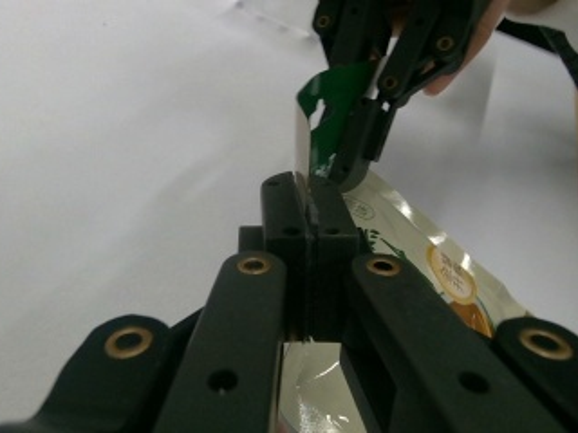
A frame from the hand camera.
> How much distance separates the camera from the lifted green strip near column 333, row 109? Use a full sentence.
The lifted green strip near column 333, row 109 has a depth from the camera of 6.1 in.
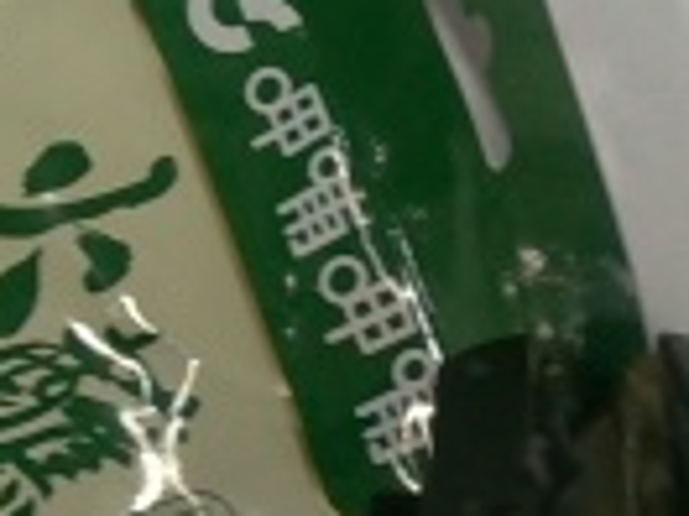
> How much distance separates the camera from the spot at column 28, row 70? Use a full sentence.
The spot at column 28, row 70 has a depth from the camera of 5.4 in.
